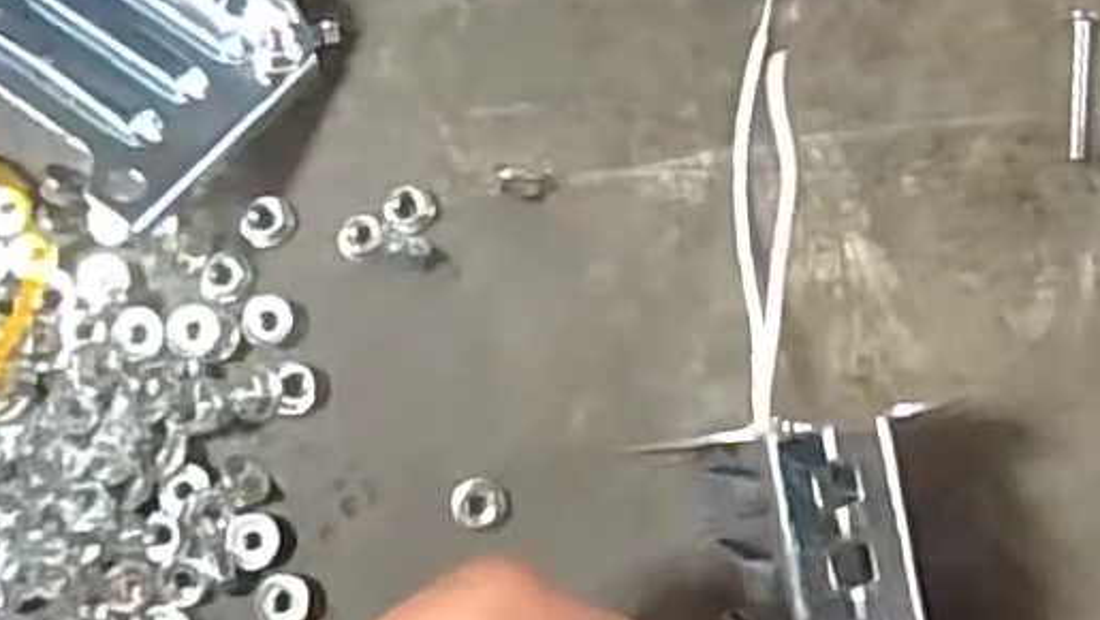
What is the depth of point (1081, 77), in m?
0.23
